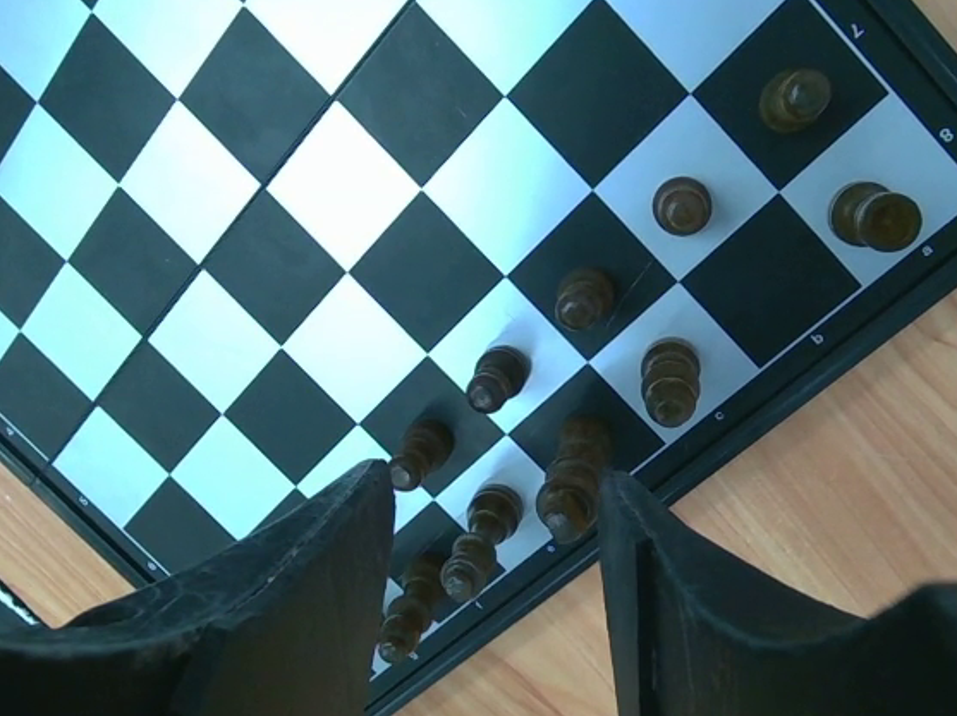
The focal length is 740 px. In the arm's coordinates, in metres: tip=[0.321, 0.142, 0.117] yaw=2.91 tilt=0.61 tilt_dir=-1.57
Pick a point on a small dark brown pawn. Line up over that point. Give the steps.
Small dark brown pawn: at (682, 198)
Where the gripper would land: (547, 377)
Offset right in the image ≈ 0.037 m
Offset up in the image ≈ 0.054 m
Image right, in the arm's axes = (cos(yaw), sin(yaw)) = (cos(2.91), sin(2.91)) = (-0.973, 0.230)
Image up, in the arm's axes = (-sin(yaw), cos(yaw)) = (-0.230, -0.973)
Move = offset right × image right + offset up × image up = 0.037 × (-0.973, 0.230) + 0.054 × (-0.230, -0.973) = (-0.048, -0.044) m
Target = tip + move = (0.321, 0.142) + (-0.048, -0.044) = (0.273, 0.098) m
Length of the move = √((-0.048)² + (-0.044)²) = 0.065 m
Lined up before the move (within 0.02 m)? 0.065 ≥ 0.02, so no
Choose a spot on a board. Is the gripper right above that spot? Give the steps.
Board: at (289, 181)
Where the gripper would land: (547, 377)
Offset right in the image ≈ -0.080 m
Offset up in the image ≈ 0.059 m
Image right, in the arm's axes = (cos(yaw), sin(yaw)) = (cos(2.91), sin(2.91)) = (-0.973, 0.230)
Image up, in the arm's axes = (-sin(yaw), cos(yaw)) = (-0.230, -0.973)
Move = offset right × image right + offset up × image up = -0.080 × (-0.973, 0.230) + 0.059 × (-0.230, -0.973) = (0.064, -0.076) m
Target = tip + move = (0.321, 0.142) + (0.064, -0.076) = (0.385, 0.066) m
Length of the move = √(0.064² + (-0.076)²) = 0.099 m
Lined up (within 0.02 m)? 0.099 ≥ 0.02, so no
